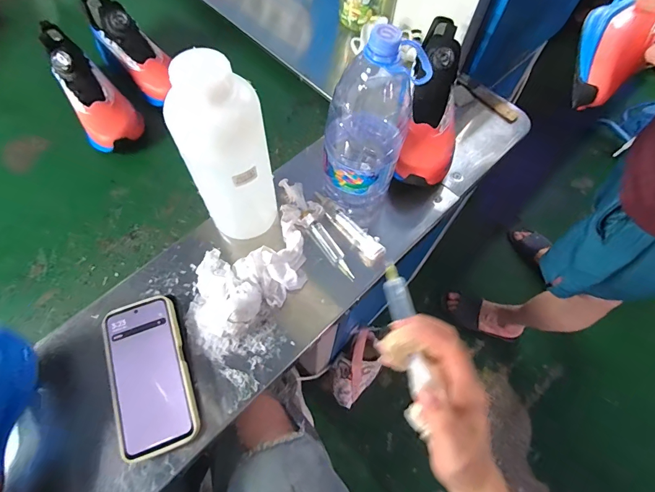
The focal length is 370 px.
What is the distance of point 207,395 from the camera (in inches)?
17.21

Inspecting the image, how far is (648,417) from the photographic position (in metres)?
1.096

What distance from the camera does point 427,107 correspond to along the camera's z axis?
53.6 cm

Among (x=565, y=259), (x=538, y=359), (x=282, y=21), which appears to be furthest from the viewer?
(x=538, y=359)

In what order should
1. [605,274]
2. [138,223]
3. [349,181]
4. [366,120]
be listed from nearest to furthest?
[366,120] → [349,181] → [138,223] → [605,274]

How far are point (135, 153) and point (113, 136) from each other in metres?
0.041

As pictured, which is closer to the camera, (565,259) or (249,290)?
(249,290)

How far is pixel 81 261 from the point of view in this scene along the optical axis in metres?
0.538

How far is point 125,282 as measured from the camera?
489 millimetres

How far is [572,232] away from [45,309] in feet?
2.876

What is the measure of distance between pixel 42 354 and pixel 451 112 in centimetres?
63.7

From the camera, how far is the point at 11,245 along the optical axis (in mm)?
544

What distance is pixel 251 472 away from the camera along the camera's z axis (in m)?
0.466

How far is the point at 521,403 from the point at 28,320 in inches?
49.88

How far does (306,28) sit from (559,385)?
1.304 metres

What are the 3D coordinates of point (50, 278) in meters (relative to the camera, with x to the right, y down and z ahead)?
(-0.397, 0.047, 0.524)

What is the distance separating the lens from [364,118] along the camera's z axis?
1.418 feet

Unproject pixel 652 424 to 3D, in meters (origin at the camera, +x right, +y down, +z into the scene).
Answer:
(0.967, 0.532, 1.088)

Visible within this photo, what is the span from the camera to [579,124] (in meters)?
1.791

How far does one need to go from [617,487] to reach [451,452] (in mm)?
1198

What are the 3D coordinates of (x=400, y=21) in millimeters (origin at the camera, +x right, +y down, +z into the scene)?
(145, -443, 721)

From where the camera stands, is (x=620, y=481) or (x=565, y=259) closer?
(x=565, y=259)

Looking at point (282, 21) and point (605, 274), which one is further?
point (282, 21)
